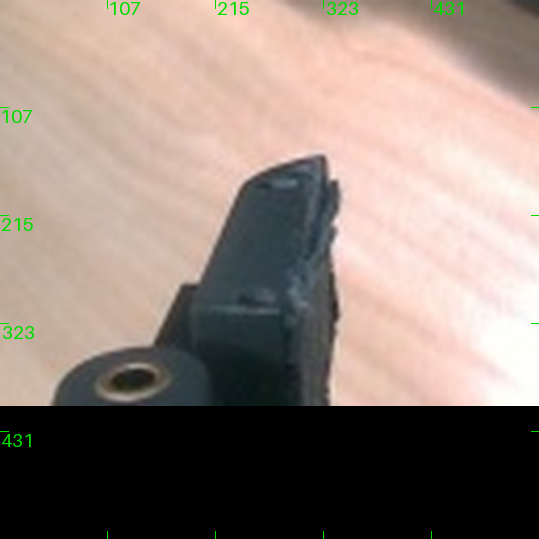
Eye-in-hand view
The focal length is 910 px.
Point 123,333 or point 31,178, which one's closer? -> point 123,333
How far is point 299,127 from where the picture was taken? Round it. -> 0.26 m
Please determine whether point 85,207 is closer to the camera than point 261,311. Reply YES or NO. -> NO
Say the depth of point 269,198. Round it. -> 0.10 m
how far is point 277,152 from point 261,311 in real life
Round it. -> 0.19 m
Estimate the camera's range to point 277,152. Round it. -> 0.26 m
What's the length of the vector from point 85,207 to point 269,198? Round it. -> 0.19 m
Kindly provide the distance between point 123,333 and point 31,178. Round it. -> 0.07 m
